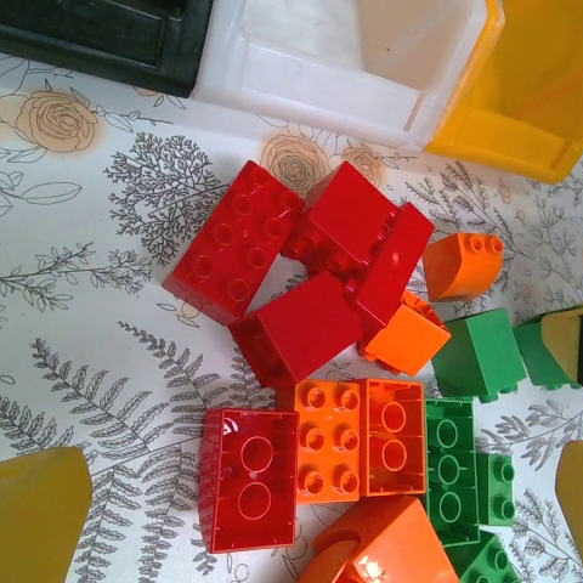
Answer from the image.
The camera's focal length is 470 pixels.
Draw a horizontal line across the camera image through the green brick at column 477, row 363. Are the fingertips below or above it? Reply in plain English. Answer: In the camera image, the fingertips are below the green brick at column 477, row 363.
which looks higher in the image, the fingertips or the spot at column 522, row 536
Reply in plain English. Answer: The fingertips are higher in the image.
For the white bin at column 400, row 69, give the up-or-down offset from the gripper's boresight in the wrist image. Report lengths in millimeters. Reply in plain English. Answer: Measured in the wrist cam image, the white bin's vertical distance from the end effector's aim line is 69 mm up.
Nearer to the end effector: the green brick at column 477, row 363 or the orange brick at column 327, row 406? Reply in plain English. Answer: The jaws are nearer to one of the orange brick at column 327, row 406 and the green brick at column 477, row 363, namely the orange brick.
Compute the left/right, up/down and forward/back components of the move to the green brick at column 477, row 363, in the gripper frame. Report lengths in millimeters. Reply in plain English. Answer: Measured from the fingertips in gripper coordinates, the green brick at column 477, row 363 lies 77 mm right, 59 mm down and 121 mm forward.
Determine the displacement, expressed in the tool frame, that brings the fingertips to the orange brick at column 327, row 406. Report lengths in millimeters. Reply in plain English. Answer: Using the gripper's own axes, the move from the fingertips to the orange brick at column 327, row 406 is 3 mm right, 55 mm down and 85 mm forward.
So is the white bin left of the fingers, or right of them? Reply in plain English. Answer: Compared with the jaws, the white bin is off to the right.
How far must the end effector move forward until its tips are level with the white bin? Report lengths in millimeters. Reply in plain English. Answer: Looking down the gripper's axis, the fingertips are behind the white bin by 204 mm.
